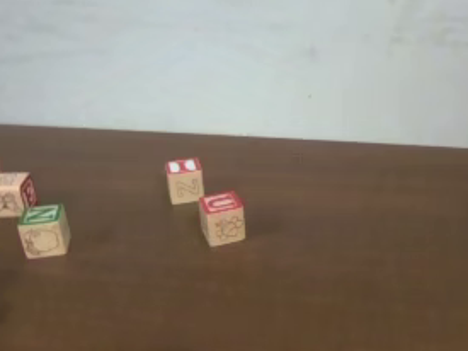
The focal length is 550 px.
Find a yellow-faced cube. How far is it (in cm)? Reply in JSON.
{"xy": [43, 222], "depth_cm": 42.4}
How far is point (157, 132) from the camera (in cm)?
66.0
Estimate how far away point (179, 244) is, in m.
0.451
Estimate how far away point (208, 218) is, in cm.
43.9
